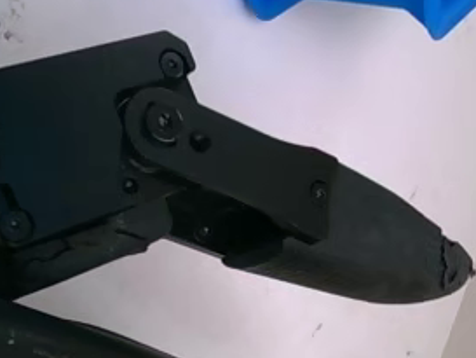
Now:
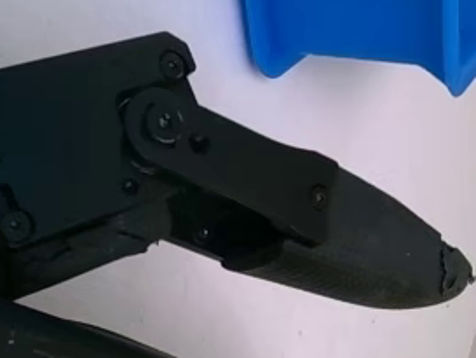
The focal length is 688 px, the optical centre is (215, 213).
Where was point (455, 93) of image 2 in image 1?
[436, 36]
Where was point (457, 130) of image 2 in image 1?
[455, 84]
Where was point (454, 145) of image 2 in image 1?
[451, 100]
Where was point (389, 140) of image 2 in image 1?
[384, 90]
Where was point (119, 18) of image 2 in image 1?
out of view
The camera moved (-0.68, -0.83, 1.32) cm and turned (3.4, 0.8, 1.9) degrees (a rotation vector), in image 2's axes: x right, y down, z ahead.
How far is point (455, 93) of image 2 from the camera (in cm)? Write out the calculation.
Same point in image 1: (436, 36)
Lens distortion: small
Without the rotation = (436, 36) rotated by (-3.4, -0.8, -1.9) degrees = (417, 73)
Shift in x = 417 - 455 = -38 px
Pixels from centre = 417 - 215 = 202 px
Depth = (focal length * move right - pixels from centre * move ahead) / shift = (688 * (-0.68) - 202 * 1.32) / (-38) = (-467.84 - 266.64) / (-38) = -734.48 / (-38) = 19.3 cm
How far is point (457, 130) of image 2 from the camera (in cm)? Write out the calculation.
Same point in image 1: (455, 84)
Lens distortion: small
Without the rotation = (455, 84) rotated by (-3.4, -0.8, -1.9) degrees = (438, 119)
Shift in x = 438 - 457 = -19 px
Pixels from centre = 438 - 215 = 223 px
Depth = (focal length * move right - pixels from centre * move ahead) / shift = (688 * (-0.68) - 223 * 1.32) / (-19) = (-467.84 - 294.36) / (-19) = -762.2 / (-19) = 40.1 cm
